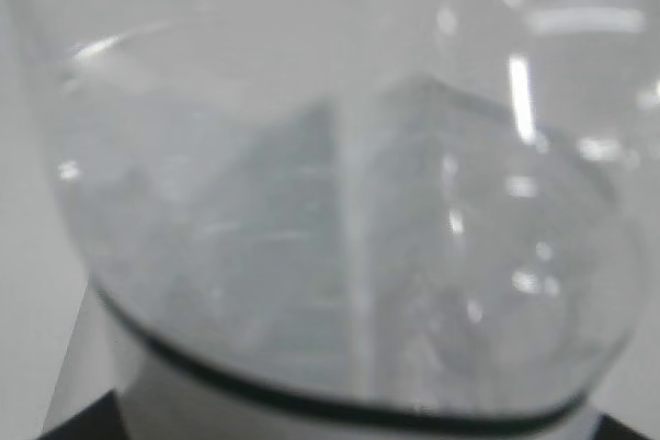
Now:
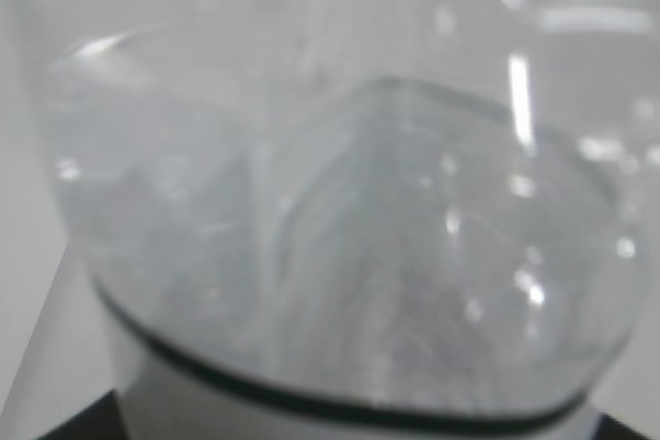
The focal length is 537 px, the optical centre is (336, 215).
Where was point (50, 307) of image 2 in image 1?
[88, 300]
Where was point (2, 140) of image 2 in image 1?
[30, 140]
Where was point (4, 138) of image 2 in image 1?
[32, 137]
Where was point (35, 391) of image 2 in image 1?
[78, 382]
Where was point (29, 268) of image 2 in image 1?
[64, 263]
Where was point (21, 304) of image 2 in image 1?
[59, 298]
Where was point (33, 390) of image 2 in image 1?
[76, 381]
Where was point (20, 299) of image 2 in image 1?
[58, 293]
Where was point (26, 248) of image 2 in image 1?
[61, 244]
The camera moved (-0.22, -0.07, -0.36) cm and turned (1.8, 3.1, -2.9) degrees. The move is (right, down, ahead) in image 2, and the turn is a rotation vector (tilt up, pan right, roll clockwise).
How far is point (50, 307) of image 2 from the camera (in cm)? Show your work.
In image 1: (88, 300)
Lens distortion: small
Corrected for the turn = (88, 300) rotated by (-1.8, -3.1, 2.9) degrees = (46, 306)
Disparity in x = 46 - 50 = -4 px, too small to triangulate
Depth by eye ≈ 44.4 cm
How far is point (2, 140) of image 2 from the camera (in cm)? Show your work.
In image 1: (30, 140)
Lens distortion: small
Corrected for the turn = (30, 140) rotated by (-1.8, -3.1, 2.9) degrees = (-4, 138)
Disparity in x = -4 - 2 = -6 px, too small to triangulate
Depth by eye ≈ 38.2 cm
